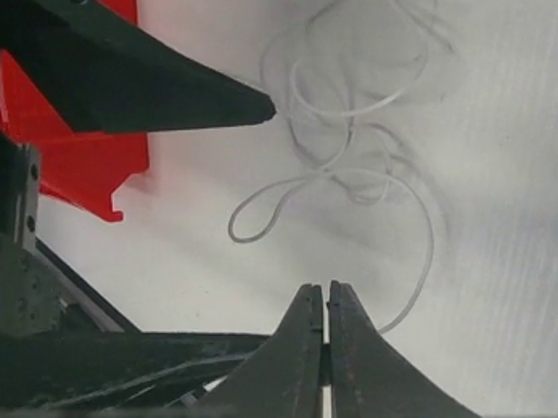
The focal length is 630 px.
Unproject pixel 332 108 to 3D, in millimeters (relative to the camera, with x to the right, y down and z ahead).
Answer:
(21, -39, 246)

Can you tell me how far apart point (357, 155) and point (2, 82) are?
18.6 cm

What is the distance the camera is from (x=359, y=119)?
235mm

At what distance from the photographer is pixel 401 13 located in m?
0.21

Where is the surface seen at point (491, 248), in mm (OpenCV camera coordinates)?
(68, 13, 197)

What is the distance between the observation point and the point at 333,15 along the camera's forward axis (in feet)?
0.78

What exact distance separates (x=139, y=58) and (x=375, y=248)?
0.11 m

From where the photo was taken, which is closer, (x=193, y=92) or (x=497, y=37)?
(x=497, y=37)

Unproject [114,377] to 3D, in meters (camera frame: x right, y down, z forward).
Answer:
(-0.041, 0.043, 0.162)

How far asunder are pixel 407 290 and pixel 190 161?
0.513ft

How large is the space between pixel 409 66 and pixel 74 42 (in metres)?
0.11

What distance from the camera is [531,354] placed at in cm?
19.0

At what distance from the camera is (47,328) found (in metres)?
0.21

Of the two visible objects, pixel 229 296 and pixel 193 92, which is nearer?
pixel 193 92

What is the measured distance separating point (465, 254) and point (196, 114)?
0.359 feet

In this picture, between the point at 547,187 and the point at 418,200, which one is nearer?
the point at 547,187

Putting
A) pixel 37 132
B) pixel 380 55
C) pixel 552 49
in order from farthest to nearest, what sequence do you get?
pixel 37 132 → pixel 380 55 → pixel 552 49

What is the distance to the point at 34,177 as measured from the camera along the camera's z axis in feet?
0.76

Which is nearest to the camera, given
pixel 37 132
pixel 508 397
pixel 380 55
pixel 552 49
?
pixel 552 49

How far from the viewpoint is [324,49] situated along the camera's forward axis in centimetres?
24.4

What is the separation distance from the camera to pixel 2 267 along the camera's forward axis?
19.1cm

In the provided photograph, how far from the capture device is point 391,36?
21.6 cm

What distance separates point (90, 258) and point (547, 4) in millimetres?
393
